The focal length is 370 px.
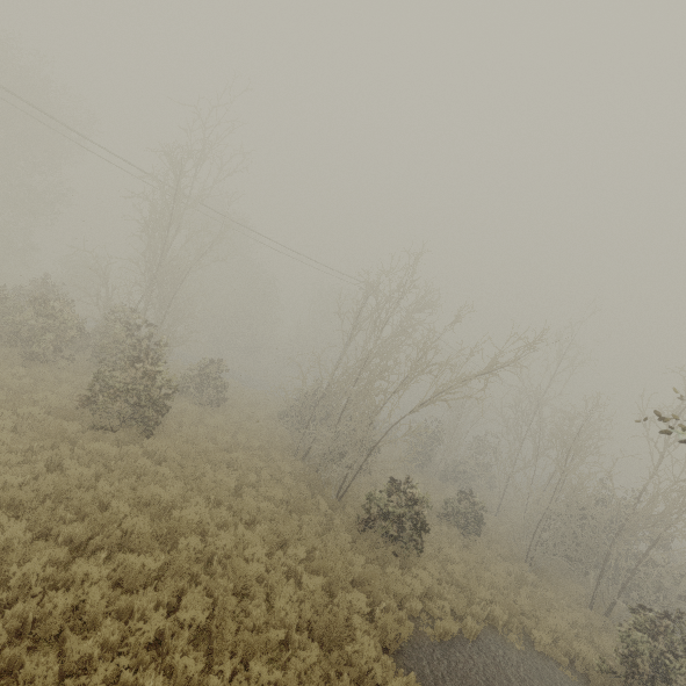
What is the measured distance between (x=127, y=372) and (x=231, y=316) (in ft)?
113

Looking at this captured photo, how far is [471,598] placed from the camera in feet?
40.6

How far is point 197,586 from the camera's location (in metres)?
7.50

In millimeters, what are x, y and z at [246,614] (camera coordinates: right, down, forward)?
(-1973, 5550, 7711)

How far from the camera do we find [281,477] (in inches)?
597

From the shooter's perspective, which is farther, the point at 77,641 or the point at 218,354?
the point at 218,354

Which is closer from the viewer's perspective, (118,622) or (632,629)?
(118,622)

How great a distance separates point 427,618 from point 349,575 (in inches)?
96.9

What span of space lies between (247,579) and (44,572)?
3736 mm

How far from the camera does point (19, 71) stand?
29.2 metres

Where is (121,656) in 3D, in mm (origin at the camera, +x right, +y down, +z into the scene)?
(-3176, 4484, 5413)

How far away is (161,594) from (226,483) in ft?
17.2

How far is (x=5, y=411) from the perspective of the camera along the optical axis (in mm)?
10544

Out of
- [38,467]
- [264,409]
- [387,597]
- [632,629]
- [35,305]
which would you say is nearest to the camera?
[38,467]

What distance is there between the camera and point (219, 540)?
352 inches

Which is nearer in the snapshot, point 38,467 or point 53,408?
point 38,467

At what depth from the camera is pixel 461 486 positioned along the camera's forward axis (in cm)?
3025

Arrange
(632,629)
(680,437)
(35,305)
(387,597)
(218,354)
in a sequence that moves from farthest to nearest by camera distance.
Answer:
(218,354) → (35,305) → (632,629) → (387,597) → (680,437)

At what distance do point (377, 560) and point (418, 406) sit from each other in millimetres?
5231

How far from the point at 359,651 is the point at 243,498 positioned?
6.09 metres

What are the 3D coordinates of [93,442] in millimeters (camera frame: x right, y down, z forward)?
(-7280, 2907, 10898)
